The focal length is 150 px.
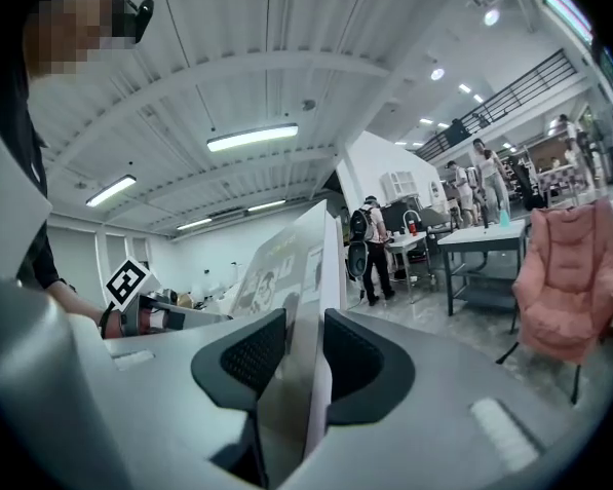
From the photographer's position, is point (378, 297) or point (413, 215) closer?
point (413, 215)

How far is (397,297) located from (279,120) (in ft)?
9.77

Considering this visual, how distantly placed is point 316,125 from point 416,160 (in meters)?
3.69

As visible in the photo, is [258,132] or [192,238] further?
[192,238]

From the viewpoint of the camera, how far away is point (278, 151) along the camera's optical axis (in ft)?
8.53

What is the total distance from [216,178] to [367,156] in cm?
334.5

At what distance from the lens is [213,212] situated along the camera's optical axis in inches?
157.85

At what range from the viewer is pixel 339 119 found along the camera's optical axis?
205.3 cm

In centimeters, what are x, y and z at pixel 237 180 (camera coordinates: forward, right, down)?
(317.3, -156.6, -145.4)

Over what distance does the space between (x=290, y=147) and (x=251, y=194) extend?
2.13 m

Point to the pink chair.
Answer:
(565,275)

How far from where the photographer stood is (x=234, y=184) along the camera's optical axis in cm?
329.3

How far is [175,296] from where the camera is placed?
0.20m

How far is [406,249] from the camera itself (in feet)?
5.44

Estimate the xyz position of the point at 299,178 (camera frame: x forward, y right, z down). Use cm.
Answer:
(409.7, -20.2, -186.4)

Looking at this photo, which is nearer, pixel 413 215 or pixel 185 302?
pixel 413 215

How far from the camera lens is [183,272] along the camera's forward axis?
424.5cm

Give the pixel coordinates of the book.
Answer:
[289, 275]

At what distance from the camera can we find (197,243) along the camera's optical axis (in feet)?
14.55
